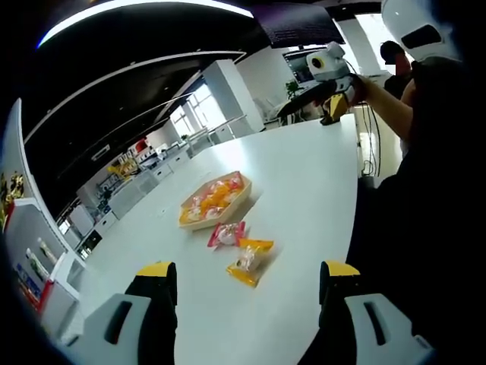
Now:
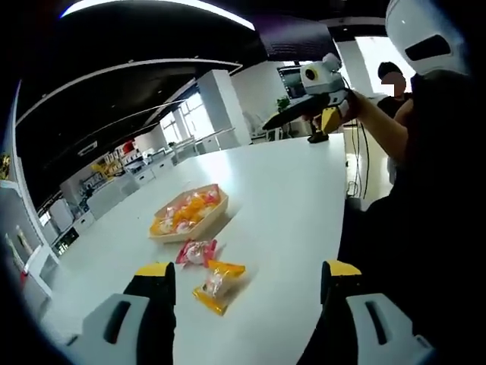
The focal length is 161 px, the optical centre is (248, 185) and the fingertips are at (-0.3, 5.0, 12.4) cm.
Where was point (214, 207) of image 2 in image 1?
[239, 192]
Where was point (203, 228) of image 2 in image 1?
[231, 213]
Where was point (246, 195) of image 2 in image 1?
[265, 179]
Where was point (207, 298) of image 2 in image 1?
[241, 272]
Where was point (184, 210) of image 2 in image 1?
[210, 198]
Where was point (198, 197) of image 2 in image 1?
[223, 185]
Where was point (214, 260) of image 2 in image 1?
[245, 238]
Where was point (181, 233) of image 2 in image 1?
[210, 218]
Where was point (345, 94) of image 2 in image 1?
[350, 80]
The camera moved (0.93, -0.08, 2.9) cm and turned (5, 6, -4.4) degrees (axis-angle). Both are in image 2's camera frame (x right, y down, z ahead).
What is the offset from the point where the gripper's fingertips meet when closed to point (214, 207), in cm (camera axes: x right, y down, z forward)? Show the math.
Same point in image 1: (239, 192)
Lens distortion: small
Without the rotation = (239, 192) rotated by (-5, -6, 4.4) degrees = (221, 205)
Shift in x = 221 - 214 = 7 px, too small to triangulate
Depth by eye ≈ 34.0 cm
Right of the camera ≈ -7.3 cm
Down from the camera ≈ 4.8 cm
From the fingertips = (right, down, depth) - fingertips = (-7.3, 4.8, 34.0) - (-0.3, 5.0, 12.4) = (-7.0, -0.2, 21.6) cm
If I closed now, would that point be between the fingertips? no
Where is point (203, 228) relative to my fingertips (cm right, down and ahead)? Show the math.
Same point in image 1: (231, 213)
Lens distortion: small
Without the rotation = (231, 213) rotated by (-5, -6, 4.4) degrees = (210, 226)
Shift in x = 210 - 203 = 7 px, too small to triangulate
Depth by eye ≈ 28.1 cm
Right of the camera ≈ -8.2 cm
Down from the camera ≈ 8.0 cm
From the fingertips = (right, down, depth) - fingertips = (-8.2, 8.0, 28.1) - (-0.3, 5.0, 12.4) = (-7.9, 3.0, 15.7) cm
If I closed now, would that point be between the fingertips? no
